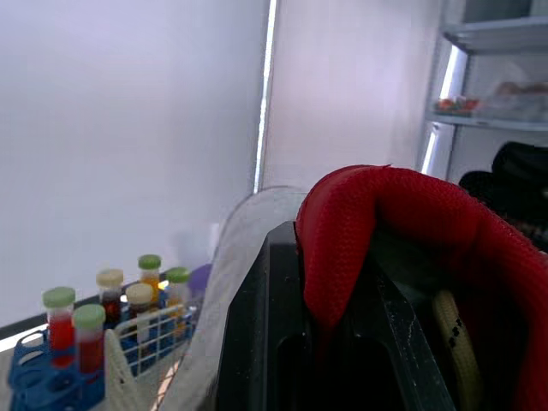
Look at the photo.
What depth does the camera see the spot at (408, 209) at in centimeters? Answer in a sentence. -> The depth is 7 centimeters.
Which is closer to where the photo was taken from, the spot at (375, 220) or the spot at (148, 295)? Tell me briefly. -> The spot at (375, 220), by the look of it.
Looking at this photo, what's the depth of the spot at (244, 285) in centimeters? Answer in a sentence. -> The depth is 7 centimeters.
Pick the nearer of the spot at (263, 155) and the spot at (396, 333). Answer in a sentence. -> The spot at (396, 333) sits closer.
